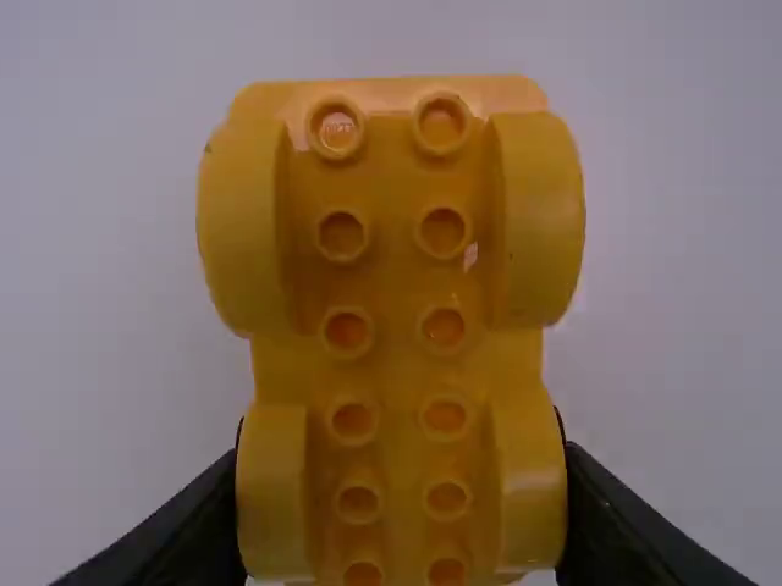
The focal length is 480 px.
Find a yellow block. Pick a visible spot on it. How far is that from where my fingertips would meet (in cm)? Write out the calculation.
Where the fingertips would meet: pixel (403, 470), depth: about 9.5 cm
Yellow block: pixel (392, 222), depth: about 7.7 cm
Forward = object depth - fingertip depth = 7.7 - 9.5 = -1.8 cm
Right of the fingertips: about -0.2 cm
Down from the fingertips: about -4.6 cm
Total distance = sqrt(forward^2 + right^2 + down^2) = sqrt((-1.8)^2 + (-0.2)^2 + (-4.6)^2) = 4.9 cm
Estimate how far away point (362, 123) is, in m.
0.073
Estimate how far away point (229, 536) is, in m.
0.077
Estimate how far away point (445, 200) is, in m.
0.076
